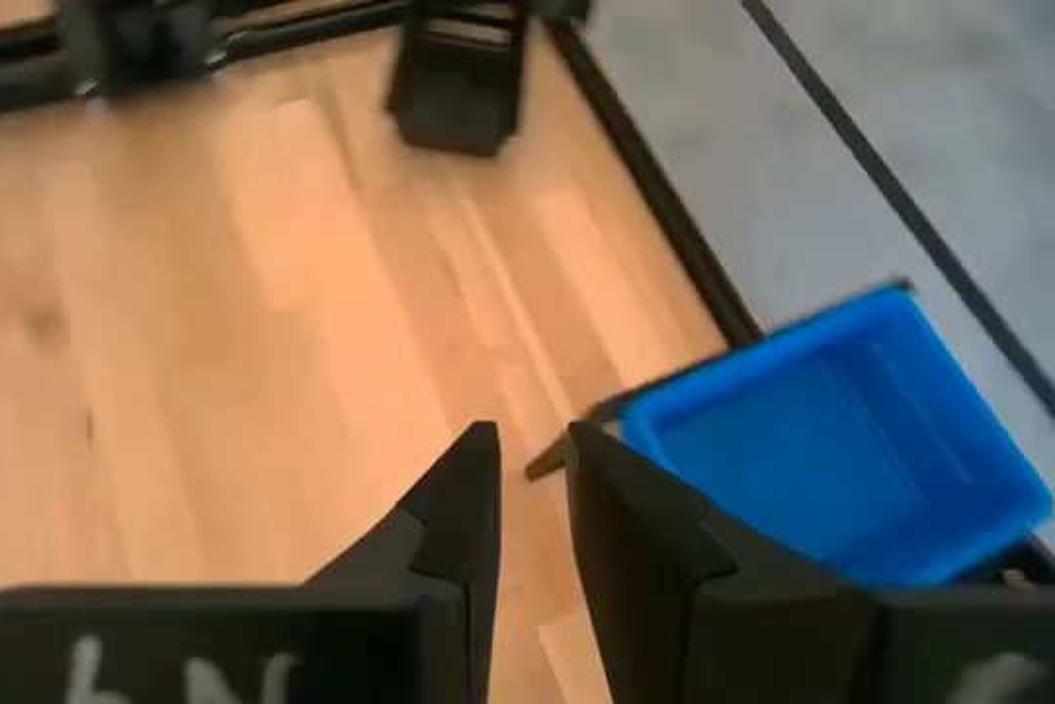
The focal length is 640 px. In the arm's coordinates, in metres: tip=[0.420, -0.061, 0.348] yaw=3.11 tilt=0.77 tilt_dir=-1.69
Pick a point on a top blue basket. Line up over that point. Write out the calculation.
Top blue basket: pixel (823, 440)
Spot straight below the gripper: (434, 582)
Error right in the image ~ 0.191 m
Error up in the image ~ 0.059 m
Image right, in the arm's axes = (cos(yaw), sin(yaw)) = (cos(3.11), sin(3.11)) = (-1.000, 0.032)
Image up, in the arm's axes = (-sin(yaw), cos(yaw)) = (-0.032, -1.000)
Move = error right * image right + error up * image up = 0.191 * (-1.000, 0.032) + 0.059 * (-0.032, -1.000) = (-0.193, -0.053) m
Target = tip + move = (0.420, -0.061) + (-0.193, -0.053) = (0.227, -0.114) m
Distance to move = sqrt((-0.193)**2 + (-0.053)**2) = 0.200 m
Lined up before moving (within 0.02 m)? 0.200 >= 0.02, so no
